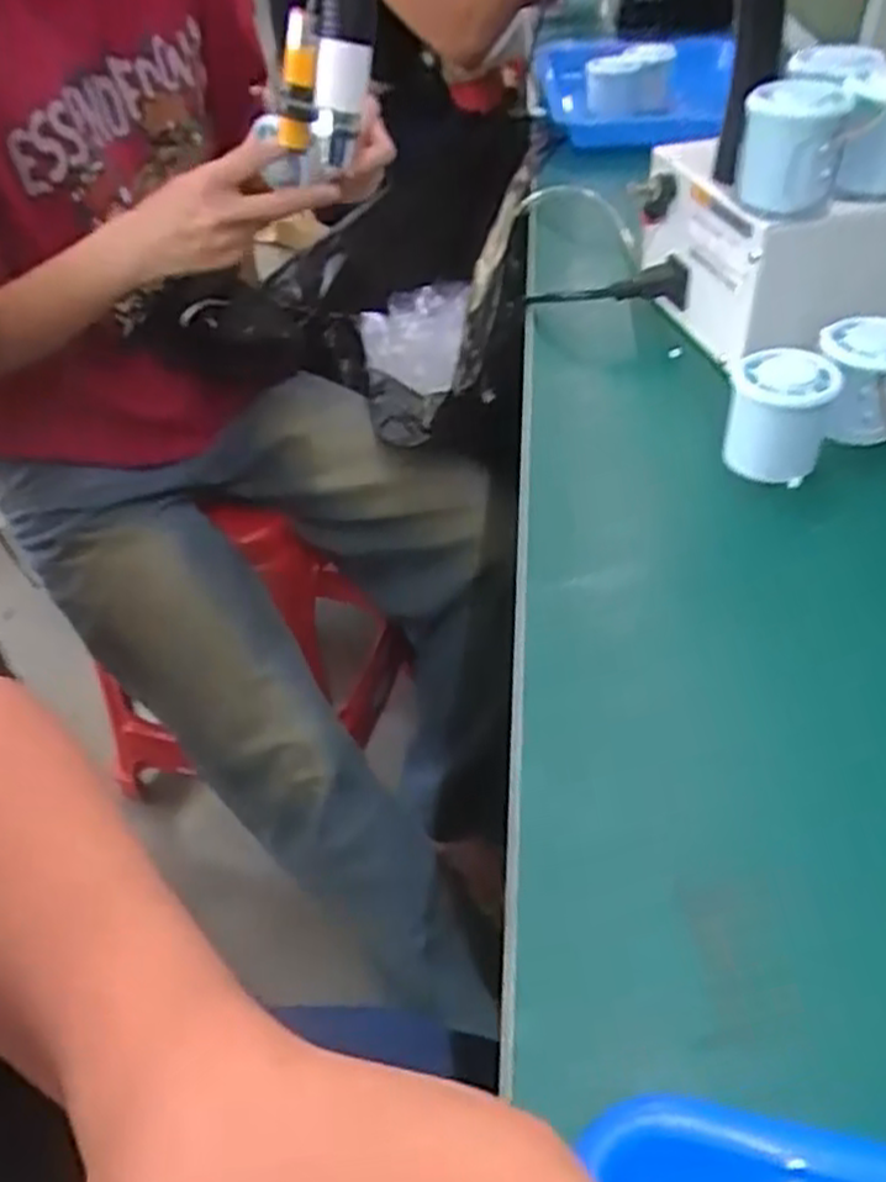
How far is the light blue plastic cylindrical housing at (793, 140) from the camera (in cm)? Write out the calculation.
Opposite edges: (793, 78), (793, 219)
Real size ≈ 8.3 cm
Apparent size = 219 - 78 = 141 px
Focal length ≈ 900 px
Distance from the camera = focal length · real size / apparent size = 900 · 8.3 / 141 = 53.0 cm
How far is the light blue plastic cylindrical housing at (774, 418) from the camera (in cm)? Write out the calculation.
Opposite edges: (787, 347), (787, 487)
Real size ≈ 8.1 cm
Apparent size = 487 - 347 = 140 px
Distance from the camera = focal length · real size / apparent size = 900 · 8.1 / 140 = 52.1 cm
